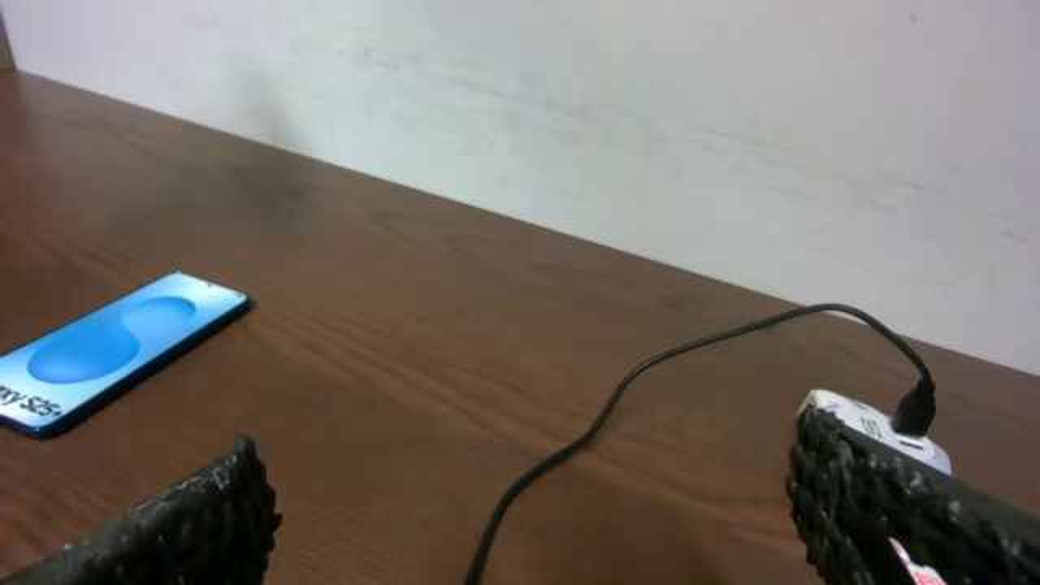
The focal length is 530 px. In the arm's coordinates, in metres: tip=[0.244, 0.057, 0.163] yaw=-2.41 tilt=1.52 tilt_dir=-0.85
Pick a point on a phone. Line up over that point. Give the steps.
Phone: pixel (67, 372)
Where the gripper would land: below the image
Error right in the image ≈ -0.241 m
Error up in the image ≈ 0.182 m
Image right, in the arm's axes = (cos(yaw), sin(yaw)) = (cos(-2.41), sin(-2.41)) = (-0.744, -0.668)
Image up, in the arm's axes = (-sin(yaw), cos(yaw)) = (0.668, -0.744)
Move = error right × image right + error up × image up = -0.241 × (-0.744, -0.668) + 0.182 × (0.668, -0.744) = (0.301, 0.026) m
Goal = tip + move = (0.244, 0.057) + (0.301, 0.026) = (0.545, 0.083) m
Distance to move = √(0.301² + 0.026²) = 0.302 m
Lined up before the move (within 0.02 m)? 0.302 ≥ 0.02, so no
